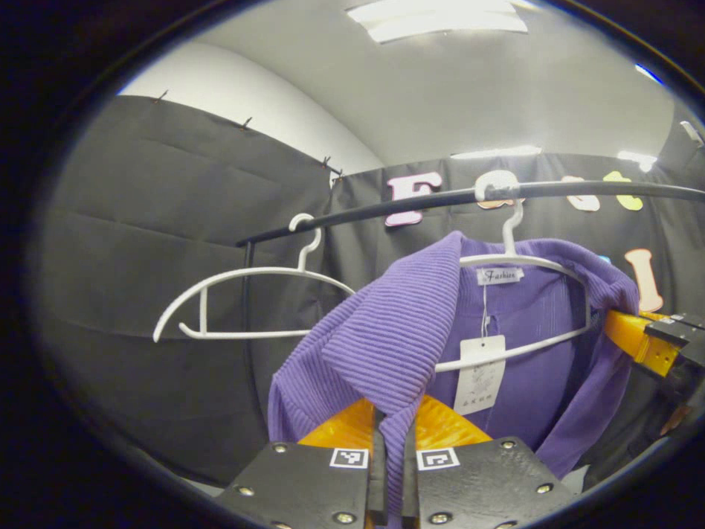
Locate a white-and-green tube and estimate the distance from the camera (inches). I'd need a view that shows the white-and-green tube, and this one doesn't.
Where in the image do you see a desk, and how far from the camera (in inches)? There isn't a desk in this view.
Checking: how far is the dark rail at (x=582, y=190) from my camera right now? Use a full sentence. The distance from the camera to the dark rail at (x=582, y=190) comes out to 6 inches.
